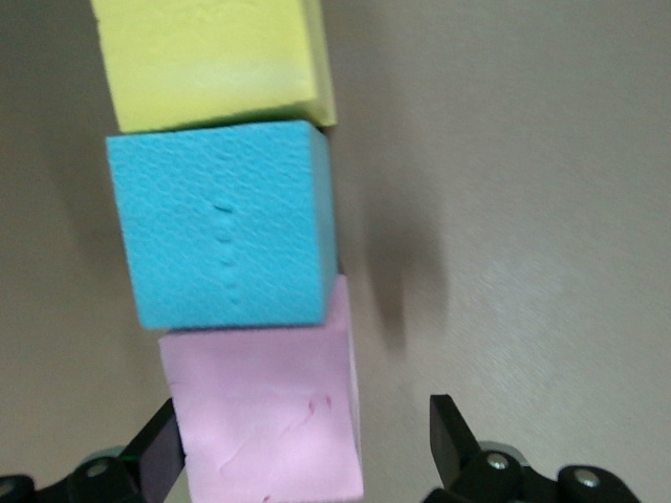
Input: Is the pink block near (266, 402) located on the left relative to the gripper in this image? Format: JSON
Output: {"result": true}
